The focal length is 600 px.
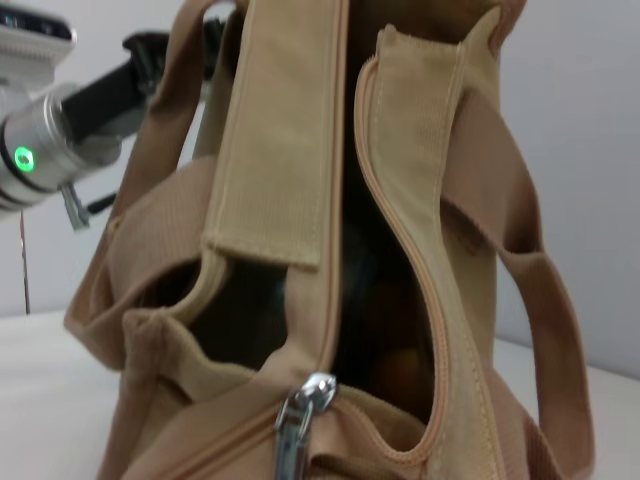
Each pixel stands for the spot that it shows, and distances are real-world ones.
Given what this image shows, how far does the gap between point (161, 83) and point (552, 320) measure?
0.704ft

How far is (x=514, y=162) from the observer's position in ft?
0.857

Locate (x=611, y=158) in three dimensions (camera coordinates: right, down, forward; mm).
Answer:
(292, -85, 628)

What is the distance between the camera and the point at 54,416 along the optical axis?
0.527 metres

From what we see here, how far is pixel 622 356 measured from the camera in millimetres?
635

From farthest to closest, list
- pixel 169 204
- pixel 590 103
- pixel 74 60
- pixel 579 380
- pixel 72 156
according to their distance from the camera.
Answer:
pixel 74 60
pixel 590 103
pixel 72 156
pixel 579 380
pixel 169 204

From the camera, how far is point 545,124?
2.241ft

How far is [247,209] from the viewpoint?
185 mm

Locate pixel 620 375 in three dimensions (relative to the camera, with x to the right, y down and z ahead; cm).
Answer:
(30.4, 13.9, 63.4)

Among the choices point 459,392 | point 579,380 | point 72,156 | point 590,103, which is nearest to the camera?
point 459,392

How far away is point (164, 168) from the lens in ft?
0.930

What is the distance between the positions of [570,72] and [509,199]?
18.34 inches

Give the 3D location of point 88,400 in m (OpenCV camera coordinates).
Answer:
(-0.218, 0.146, 0.560)

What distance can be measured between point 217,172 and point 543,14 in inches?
23.67

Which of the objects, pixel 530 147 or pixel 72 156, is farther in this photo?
pixel 530 147

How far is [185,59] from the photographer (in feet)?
0.880

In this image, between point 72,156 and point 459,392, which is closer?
point 459,392

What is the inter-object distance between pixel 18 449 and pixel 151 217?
363 millimetres

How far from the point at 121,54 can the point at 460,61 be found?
2.342 feet

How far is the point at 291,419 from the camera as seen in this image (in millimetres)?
153

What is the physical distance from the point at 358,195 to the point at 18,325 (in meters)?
0.692

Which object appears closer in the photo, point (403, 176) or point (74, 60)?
point (403, 176)

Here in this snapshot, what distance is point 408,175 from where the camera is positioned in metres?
0.211
